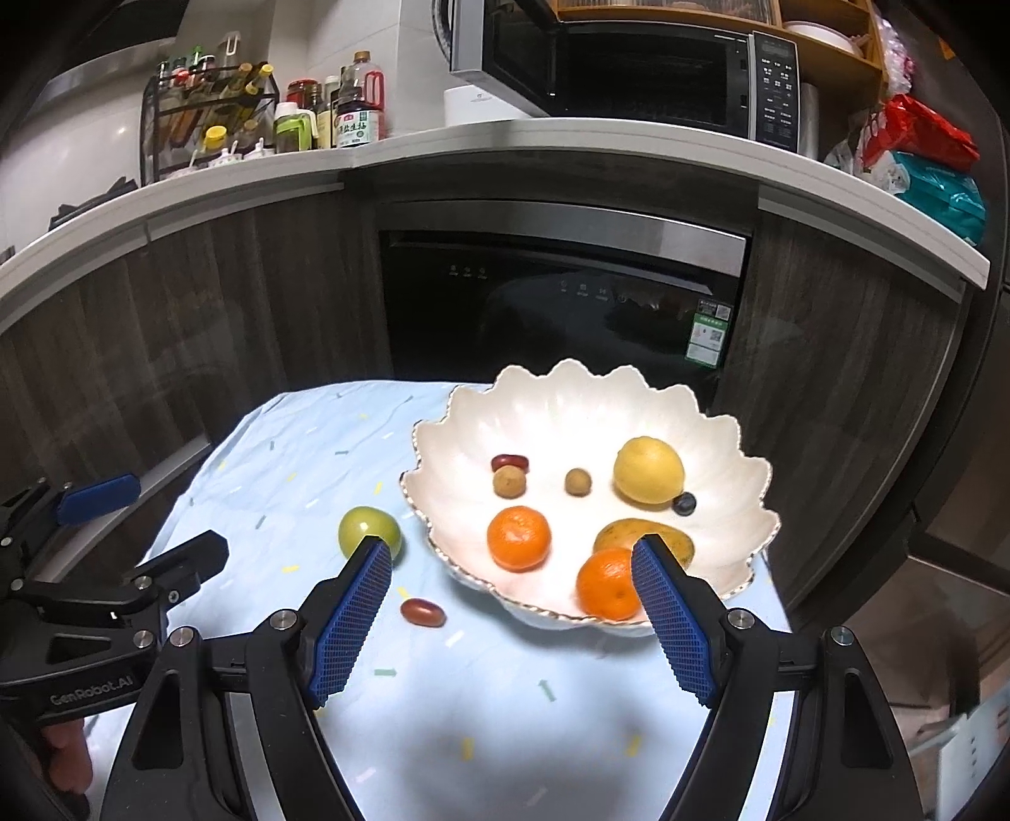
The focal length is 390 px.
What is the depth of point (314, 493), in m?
0.330
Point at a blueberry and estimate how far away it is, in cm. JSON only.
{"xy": [685, 503], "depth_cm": 30.4}
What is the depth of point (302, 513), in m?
0.310
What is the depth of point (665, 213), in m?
0.385
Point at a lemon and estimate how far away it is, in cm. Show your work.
Location: (647, 468)
Endpoints: (649, 437), (649, 504)
Size in pixels = 504 - 437 = 67 px
True size ~ 5.5 cm
Distance = focal length * true size / size in pixels = 390 * 5.5 / 67 = 32.0 cm
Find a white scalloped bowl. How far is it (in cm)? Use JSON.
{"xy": [569, 417], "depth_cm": 38.8}
